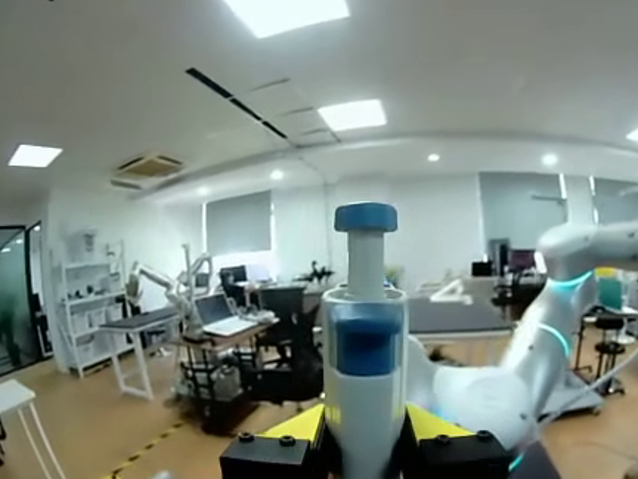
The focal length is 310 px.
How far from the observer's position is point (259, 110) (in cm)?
279.7

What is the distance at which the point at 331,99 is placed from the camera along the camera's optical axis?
2708 millimetres

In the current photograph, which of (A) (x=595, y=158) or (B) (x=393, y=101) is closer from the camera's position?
(B) (x=393, y=101)

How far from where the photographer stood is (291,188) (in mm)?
5672

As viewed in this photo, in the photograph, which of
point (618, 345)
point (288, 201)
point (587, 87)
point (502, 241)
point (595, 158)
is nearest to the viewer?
point (618, 345)

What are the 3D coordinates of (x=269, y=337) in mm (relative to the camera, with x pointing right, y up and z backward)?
(-490, -926, -2889)

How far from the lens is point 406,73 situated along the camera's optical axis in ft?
7.20

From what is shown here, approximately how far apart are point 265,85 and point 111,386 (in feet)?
11.45

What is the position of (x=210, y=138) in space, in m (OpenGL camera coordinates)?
(-1.242, 1.172, -3.301)

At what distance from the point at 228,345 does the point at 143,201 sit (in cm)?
430.9

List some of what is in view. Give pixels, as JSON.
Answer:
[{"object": "pipette", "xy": [365, 349]}]

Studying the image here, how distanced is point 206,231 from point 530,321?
635.0 cm

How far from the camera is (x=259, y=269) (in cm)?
576.8

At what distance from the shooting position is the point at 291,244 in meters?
5.65

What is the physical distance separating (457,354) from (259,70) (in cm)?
337.2

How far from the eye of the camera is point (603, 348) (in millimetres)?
1644

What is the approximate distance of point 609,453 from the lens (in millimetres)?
883

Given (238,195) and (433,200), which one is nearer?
(433,200)
